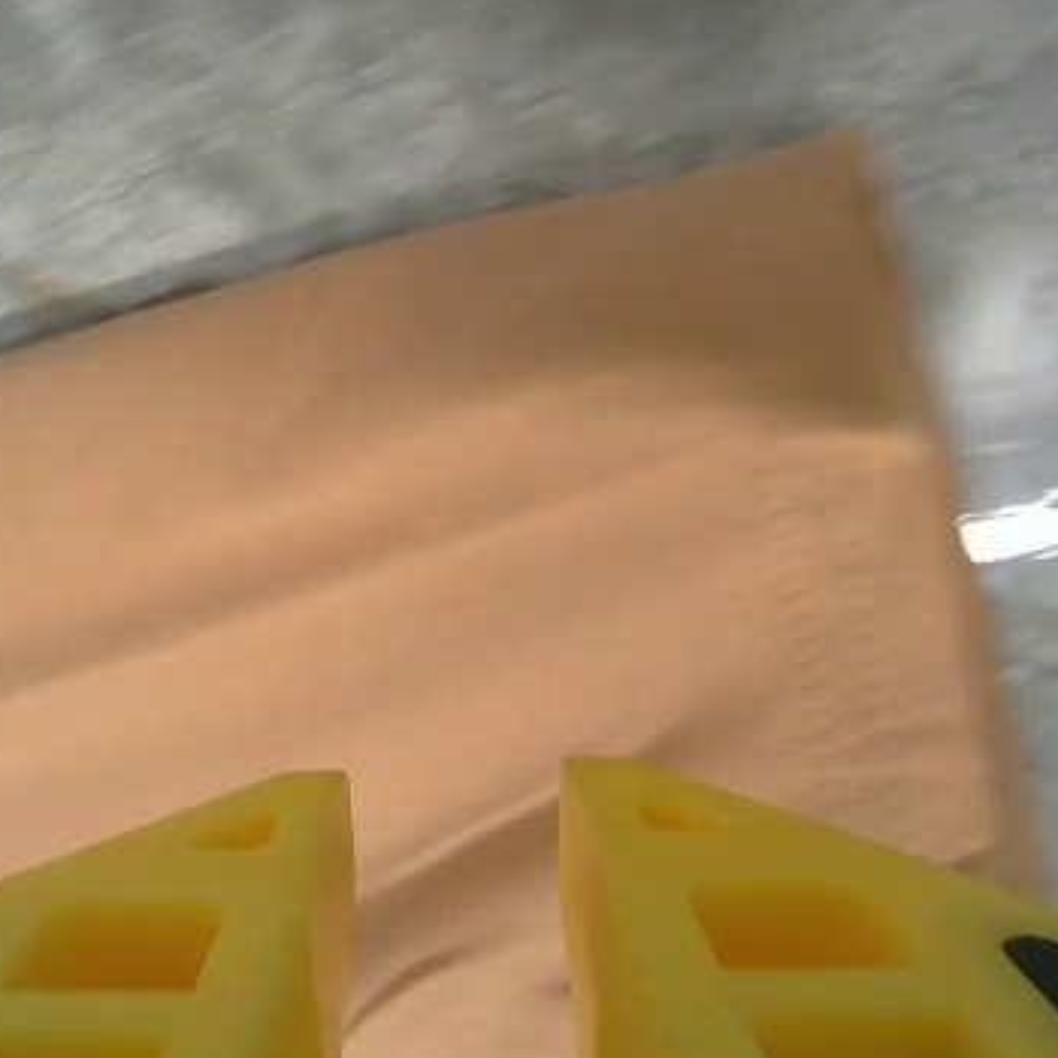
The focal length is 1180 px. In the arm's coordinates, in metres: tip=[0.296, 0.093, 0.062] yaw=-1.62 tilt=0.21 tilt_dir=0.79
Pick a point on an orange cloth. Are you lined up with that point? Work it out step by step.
Orange cloth: pixel (433, 515)
Spot straight below the gripper: (519, 544)
Offset right in the picture ≈ -0.010 m
Offset up in the picture ≈ 0.004 m
Picture right, in the arm's axes = (cos(yaw), sin(yaw)) = (cos(-1.62), sin(-1.62)) = (-0.049, -0.999)
Picture up, in the arm's axes = (-sin(yaw), cos(yaw)) = (0.999, -0.049)
Move = offset right * picture right + offset up * picture up = -0.010 * (-0.049, -0.999) + 0.004 * (0.999, -0.049) = (0.004, 0.010) m
Goal = tip + move = (0.296, 0.093) + (0.004, 0.010) = (0.300, 0.103) m
Length of the move = sqrt(0.004^2 + 0.010^2) = 0.011 m
Lined up (within 0.02 m)? 0.011 < 0.02, so yes
